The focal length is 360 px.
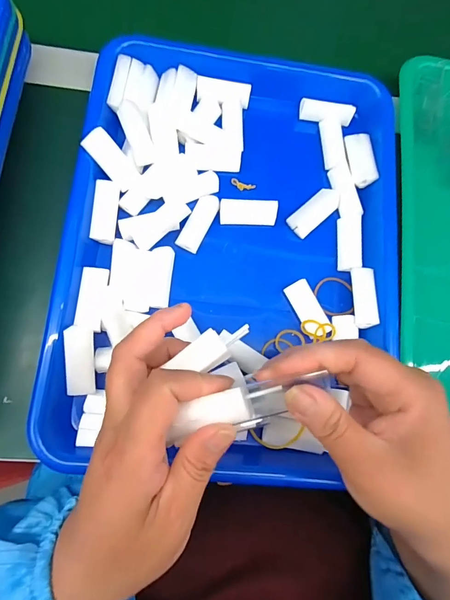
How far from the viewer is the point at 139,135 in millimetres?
282

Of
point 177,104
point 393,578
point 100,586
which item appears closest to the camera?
point 100,586

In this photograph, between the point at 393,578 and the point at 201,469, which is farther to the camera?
the point at 393,578

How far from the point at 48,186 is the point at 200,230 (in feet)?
0.467

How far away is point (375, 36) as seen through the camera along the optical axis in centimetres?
207.6

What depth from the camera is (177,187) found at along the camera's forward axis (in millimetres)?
289

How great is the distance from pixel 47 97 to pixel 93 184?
9.9cm

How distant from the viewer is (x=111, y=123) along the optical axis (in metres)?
0.283

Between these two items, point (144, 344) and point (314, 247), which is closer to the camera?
point (144, 344)

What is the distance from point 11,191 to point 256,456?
0.911 feet

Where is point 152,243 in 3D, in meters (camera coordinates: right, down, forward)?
(-0.057, -0.044, 0.278)

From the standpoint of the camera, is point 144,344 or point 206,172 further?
point 206,172

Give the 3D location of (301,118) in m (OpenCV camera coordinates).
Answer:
(0.069, -0.162, 0.320)

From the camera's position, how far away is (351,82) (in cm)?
31.0

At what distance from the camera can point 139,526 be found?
159 mm

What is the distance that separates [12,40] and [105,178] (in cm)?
11.1

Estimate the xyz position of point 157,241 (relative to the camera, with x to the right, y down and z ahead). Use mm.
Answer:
(-53, -45, 279)

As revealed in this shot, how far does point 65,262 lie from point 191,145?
0.137 m

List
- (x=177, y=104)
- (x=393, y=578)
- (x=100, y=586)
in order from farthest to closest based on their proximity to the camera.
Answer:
(x=177, y=104) > (x=393, y=578) > (x=100, y=586)

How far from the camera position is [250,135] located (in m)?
0.315

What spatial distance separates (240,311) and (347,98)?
0.696ft

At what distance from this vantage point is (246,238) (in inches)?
11.50

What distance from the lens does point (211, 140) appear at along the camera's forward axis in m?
0.297
